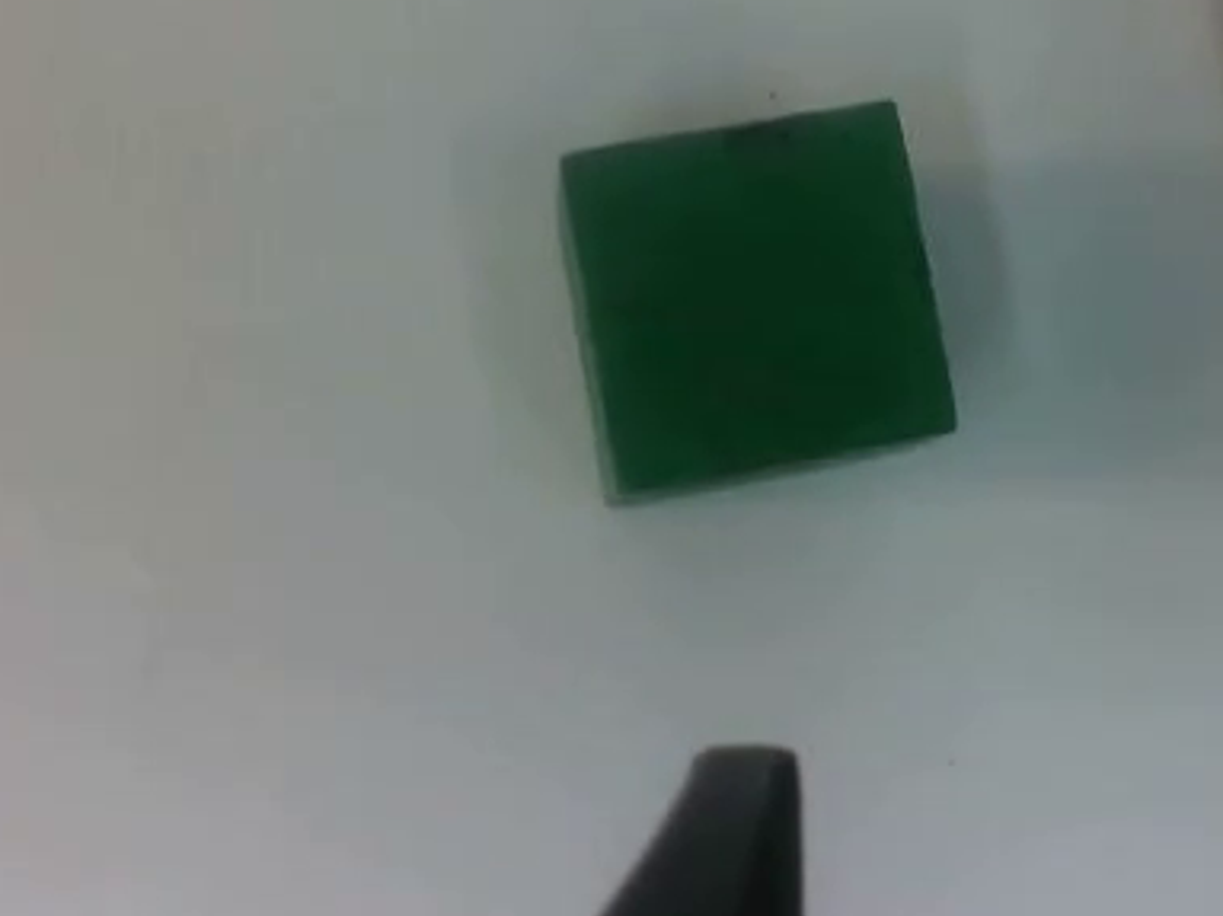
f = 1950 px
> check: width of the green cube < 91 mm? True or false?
True
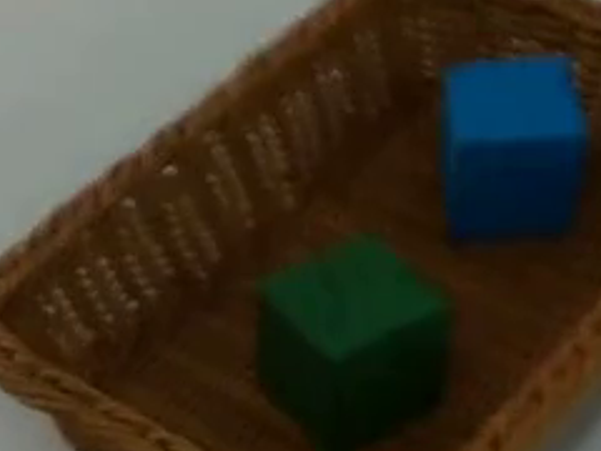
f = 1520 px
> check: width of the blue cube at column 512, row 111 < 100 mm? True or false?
True
